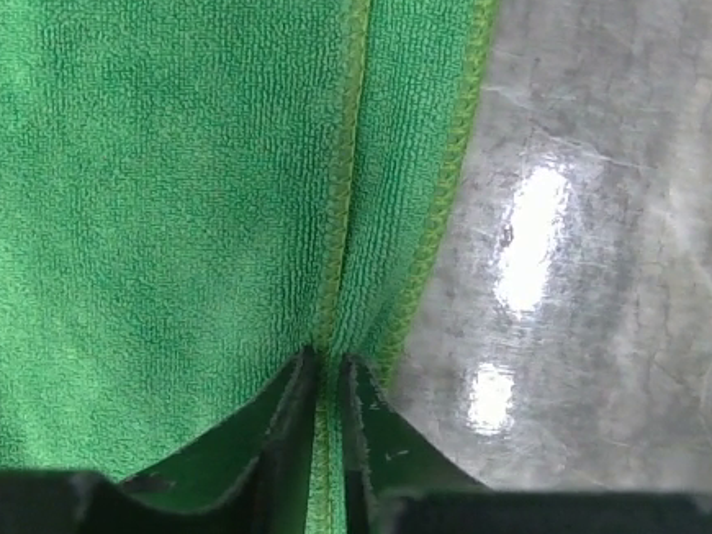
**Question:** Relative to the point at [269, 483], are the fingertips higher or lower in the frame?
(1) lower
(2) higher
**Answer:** 2

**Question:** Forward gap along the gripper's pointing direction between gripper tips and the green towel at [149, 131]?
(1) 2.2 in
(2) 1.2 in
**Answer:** 2

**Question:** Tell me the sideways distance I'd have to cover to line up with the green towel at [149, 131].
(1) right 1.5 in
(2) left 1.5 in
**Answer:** 2

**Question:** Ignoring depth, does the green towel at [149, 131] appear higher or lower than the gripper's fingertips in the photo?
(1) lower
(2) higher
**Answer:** 2

